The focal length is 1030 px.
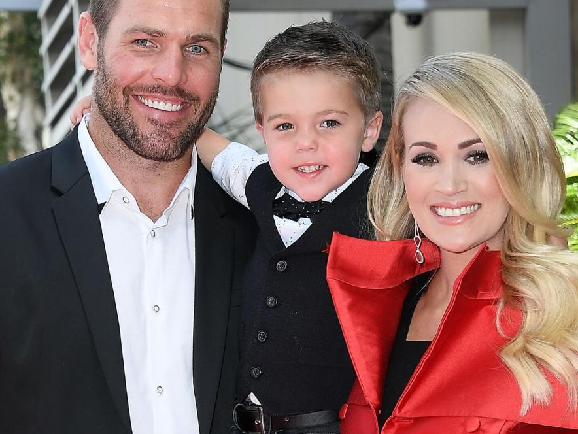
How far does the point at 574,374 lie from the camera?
2.39 meters

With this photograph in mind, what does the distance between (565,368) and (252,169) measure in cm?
138

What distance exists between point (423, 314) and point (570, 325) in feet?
1.74

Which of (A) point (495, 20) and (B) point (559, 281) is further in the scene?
(A) point (495, 20)

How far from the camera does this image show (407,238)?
9.78ft

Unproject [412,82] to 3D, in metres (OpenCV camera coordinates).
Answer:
(0.33, -0.36, 2.78)

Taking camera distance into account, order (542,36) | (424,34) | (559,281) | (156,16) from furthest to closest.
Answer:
1. (424,34)
2. (542,36)
3. (156,16)
4. (559,281)

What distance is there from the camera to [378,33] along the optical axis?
26.2ft

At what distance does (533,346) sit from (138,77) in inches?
53.6

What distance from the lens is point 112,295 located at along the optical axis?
284cm

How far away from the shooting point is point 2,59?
1740 cm

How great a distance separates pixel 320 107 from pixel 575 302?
1.06 metres

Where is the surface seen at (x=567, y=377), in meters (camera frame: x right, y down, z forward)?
(0.64, 0.37, 2.38)

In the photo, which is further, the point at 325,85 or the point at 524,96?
the point at 325,85

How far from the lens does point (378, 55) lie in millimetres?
7946

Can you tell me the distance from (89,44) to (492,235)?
1.40m

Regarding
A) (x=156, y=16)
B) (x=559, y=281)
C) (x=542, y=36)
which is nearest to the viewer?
(x=559, y=281)

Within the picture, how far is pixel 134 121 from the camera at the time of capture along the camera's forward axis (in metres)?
3.01

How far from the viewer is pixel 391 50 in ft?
26.5

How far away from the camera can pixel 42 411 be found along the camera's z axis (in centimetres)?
273

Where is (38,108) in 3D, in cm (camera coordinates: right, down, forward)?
(-454, -196, 1869)

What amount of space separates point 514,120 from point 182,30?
102 cm
